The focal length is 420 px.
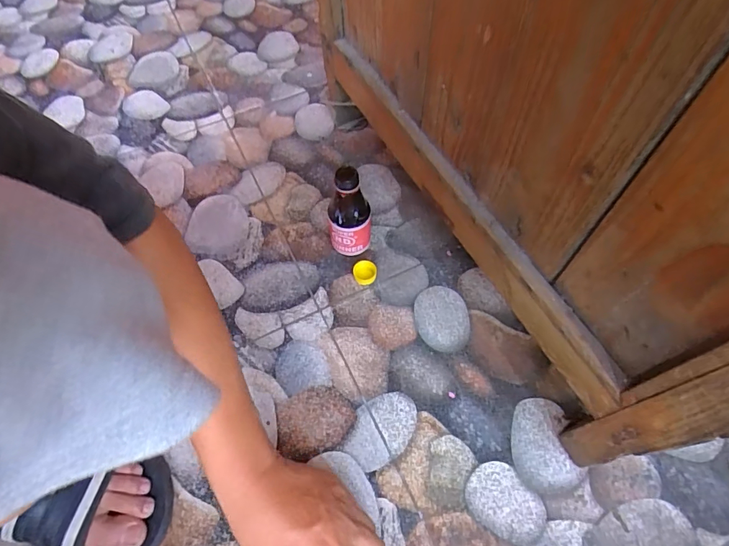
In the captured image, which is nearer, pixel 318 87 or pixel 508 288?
pixel 508 288

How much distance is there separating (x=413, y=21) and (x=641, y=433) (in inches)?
17.35

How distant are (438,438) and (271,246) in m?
0.33

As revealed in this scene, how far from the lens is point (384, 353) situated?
1.664 feet

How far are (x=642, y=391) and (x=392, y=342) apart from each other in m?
0.27

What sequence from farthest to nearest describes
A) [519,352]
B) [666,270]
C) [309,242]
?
[309,242] → [519,352] → [666,270]

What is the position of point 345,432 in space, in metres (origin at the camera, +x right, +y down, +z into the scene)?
(-0.021, 0.175, 0.464)

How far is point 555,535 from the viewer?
0.41 m

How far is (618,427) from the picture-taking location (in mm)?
344

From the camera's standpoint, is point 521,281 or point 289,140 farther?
point 289,140

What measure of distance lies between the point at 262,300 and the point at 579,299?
0.37 meters

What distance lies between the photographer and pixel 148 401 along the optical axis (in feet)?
0.55

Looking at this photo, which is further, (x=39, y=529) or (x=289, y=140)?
(x=289, y=140)

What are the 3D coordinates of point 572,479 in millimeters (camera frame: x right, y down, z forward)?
(215, 214, 436)

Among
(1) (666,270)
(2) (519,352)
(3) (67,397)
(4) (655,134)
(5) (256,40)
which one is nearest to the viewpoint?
(3) (67,397)

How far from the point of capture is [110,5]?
106.2cm

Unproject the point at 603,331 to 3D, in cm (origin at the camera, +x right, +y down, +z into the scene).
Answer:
(18.9, 4.6, 33.5)

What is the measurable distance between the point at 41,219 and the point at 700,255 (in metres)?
0.32

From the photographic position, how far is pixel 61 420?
0.509ft

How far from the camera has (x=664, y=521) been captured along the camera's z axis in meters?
0.42

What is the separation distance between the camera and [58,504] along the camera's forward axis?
1.280 ft

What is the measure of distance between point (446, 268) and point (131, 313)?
44.0cm

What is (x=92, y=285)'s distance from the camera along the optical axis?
16.1 cm
